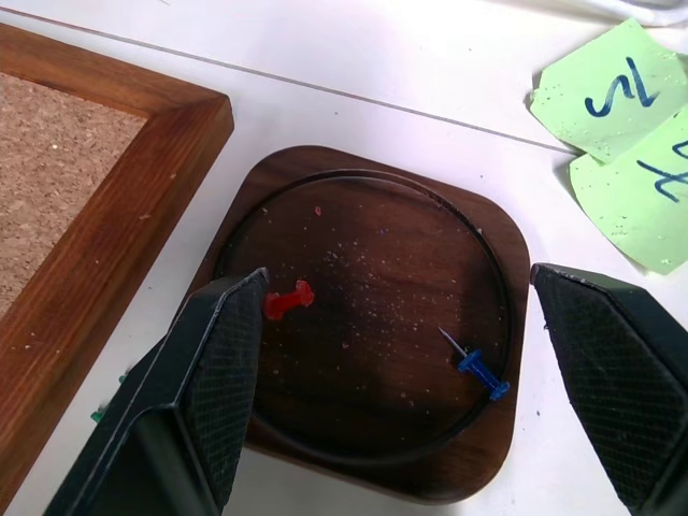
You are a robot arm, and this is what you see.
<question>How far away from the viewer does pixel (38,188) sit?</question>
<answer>12.5 cm</answer>
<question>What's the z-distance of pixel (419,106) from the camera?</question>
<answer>17.8 cm</answer>
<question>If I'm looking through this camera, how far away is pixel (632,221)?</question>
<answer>15.7 cm</answer>
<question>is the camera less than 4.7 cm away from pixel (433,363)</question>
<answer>nope</answer>
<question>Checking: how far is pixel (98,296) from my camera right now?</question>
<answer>10.9 cm</answer>
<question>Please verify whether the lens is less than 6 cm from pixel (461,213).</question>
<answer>nope</answer>
